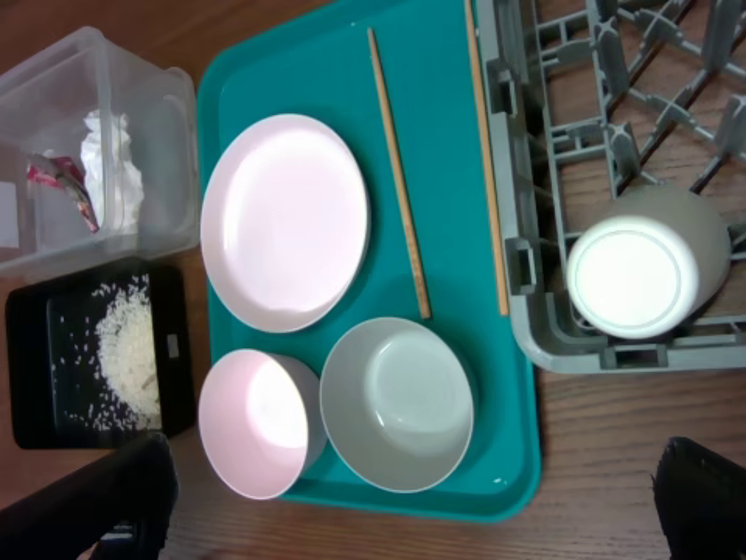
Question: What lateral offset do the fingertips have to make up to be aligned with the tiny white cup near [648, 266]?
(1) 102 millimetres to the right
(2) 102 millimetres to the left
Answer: (1)

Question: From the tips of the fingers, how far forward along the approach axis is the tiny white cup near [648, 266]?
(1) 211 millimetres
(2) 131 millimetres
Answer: (2)

